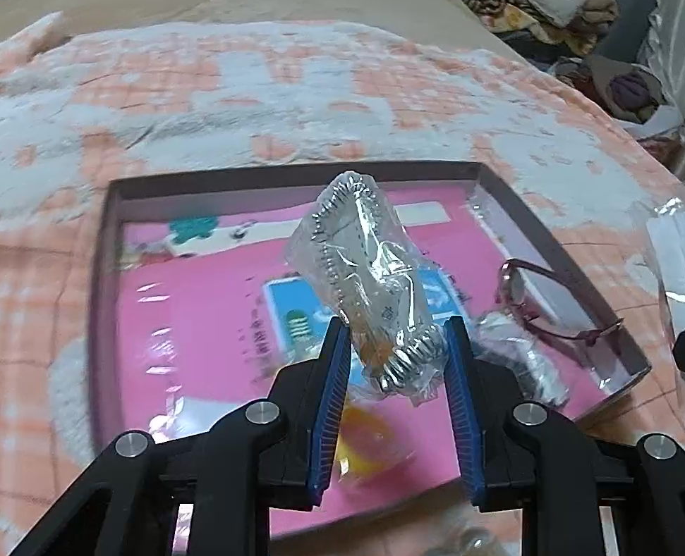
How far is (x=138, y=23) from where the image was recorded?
0.586 metres

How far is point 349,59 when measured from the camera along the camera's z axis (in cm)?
56.6

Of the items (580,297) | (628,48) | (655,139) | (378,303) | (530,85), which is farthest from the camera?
(628,48)

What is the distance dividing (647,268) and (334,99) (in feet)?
1.260

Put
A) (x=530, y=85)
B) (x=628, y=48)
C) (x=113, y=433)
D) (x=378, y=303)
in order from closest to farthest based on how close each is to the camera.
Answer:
(x=378, y=303)
(x=113, y=433)
(x=530, y=85)
(x=628, y=48)

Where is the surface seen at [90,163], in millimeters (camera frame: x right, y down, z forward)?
(-216, -89, 314)

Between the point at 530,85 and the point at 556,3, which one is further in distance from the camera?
the point at 556,3

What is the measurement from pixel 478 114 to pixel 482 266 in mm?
290

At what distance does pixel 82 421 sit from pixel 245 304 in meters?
0.119

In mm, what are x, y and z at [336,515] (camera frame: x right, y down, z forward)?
(-6, 112, 182)

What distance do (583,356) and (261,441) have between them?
26.1cm

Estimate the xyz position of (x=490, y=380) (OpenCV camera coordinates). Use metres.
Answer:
(0.032, 0.023, 0.091)

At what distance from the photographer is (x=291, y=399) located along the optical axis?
9.0 cm

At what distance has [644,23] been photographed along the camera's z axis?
1295 millimetres

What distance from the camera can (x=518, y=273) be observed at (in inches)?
11.18

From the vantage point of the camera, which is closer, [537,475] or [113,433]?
[537,475]

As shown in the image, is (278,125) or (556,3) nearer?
(278,125)

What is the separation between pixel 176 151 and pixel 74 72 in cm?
25.0

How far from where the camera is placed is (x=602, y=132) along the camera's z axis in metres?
0.556

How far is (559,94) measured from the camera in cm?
62.3

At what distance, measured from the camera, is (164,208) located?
0.283 meters

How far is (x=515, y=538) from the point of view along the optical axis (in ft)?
0.611

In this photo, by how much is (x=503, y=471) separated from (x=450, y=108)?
51.8cm
